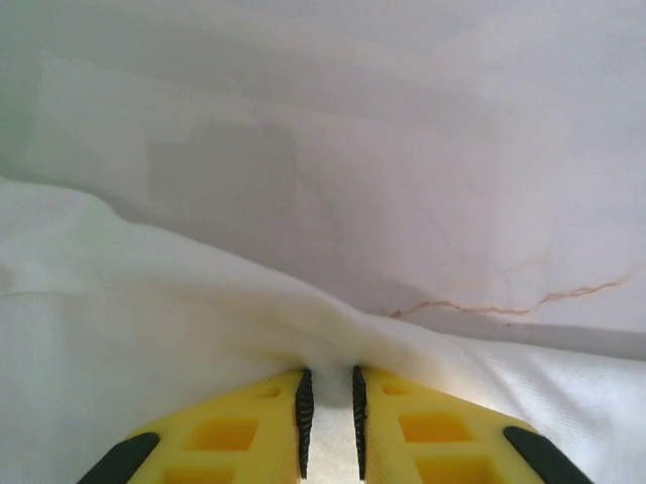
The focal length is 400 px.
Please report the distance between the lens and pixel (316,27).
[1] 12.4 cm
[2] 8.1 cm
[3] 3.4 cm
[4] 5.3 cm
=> [2] 8.1 cm
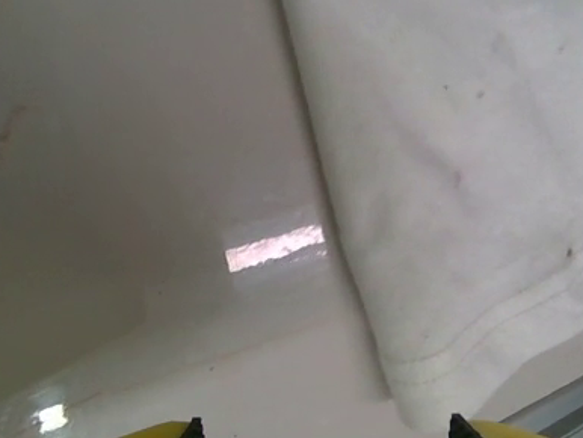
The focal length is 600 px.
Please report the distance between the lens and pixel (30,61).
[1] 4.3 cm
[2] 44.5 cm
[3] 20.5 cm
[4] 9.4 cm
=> [4] 9.4 cm
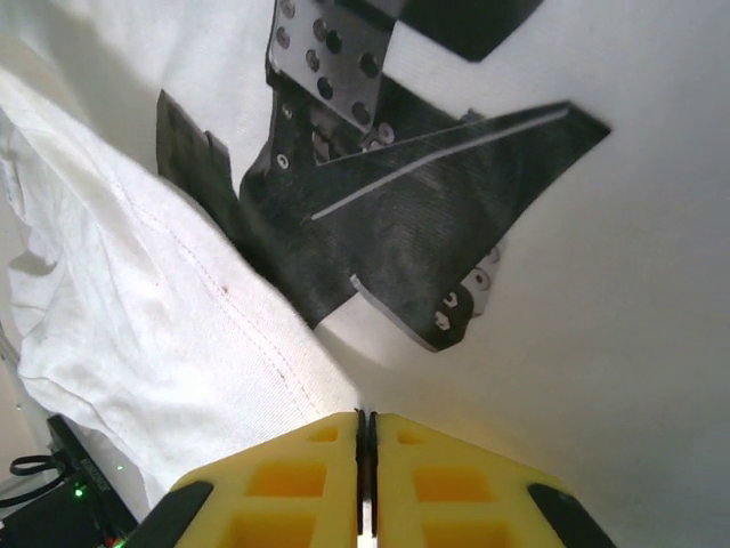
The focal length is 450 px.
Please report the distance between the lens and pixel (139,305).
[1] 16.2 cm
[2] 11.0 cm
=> [1] 16.2 cm
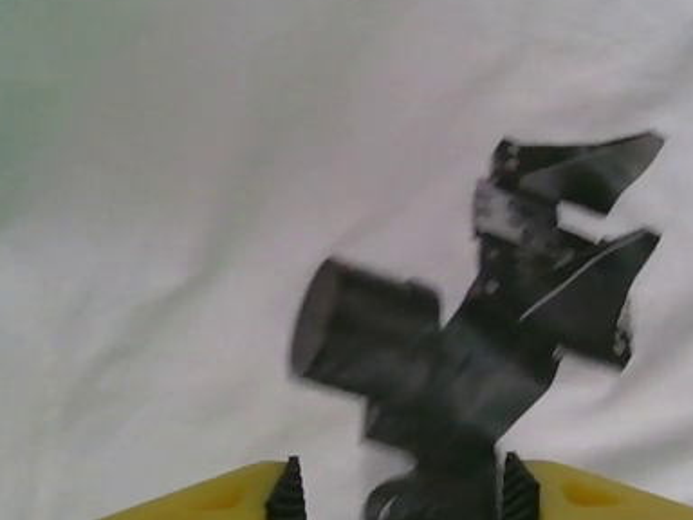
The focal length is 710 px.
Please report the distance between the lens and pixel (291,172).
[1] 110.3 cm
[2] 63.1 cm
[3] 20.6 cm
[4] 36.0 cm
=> [3] 20.6 cm
